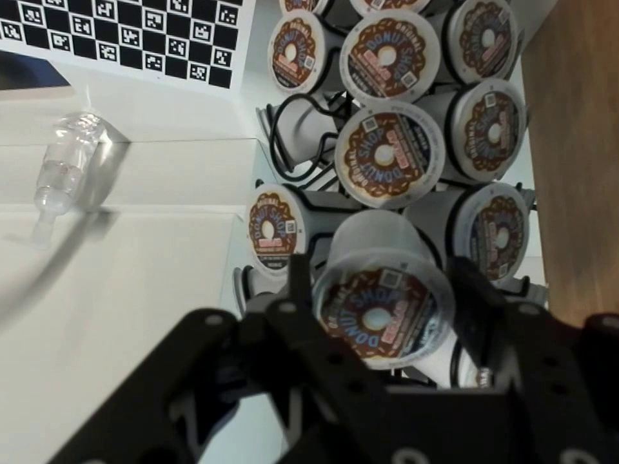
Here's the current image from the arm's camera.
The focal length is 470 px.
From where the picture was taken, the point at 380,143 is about 220 mm away.
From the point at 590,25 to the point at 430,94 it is 199 mm.
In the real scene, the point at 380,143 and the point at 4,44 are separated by 377 mm, point to point.
